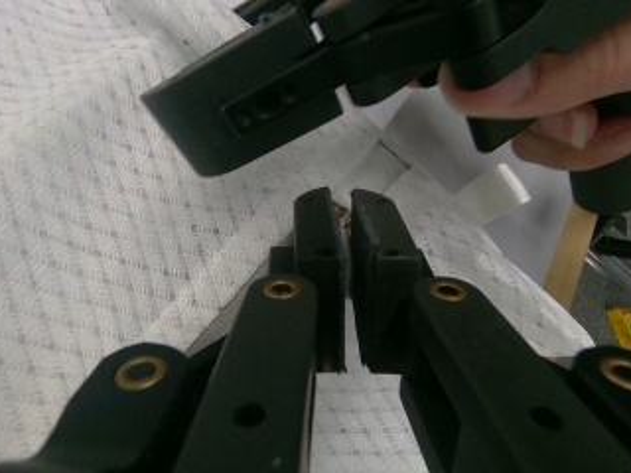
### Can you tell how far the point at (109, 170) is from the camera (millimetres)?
134 millimetres.

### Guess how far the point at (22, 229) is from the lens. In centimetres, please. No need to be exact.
12 centimetres.

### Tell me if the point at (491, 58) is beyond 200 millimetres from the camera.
No.

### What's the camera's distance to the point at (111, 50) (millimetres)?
149 millimetres.

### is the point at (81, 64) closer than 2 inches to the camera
No.

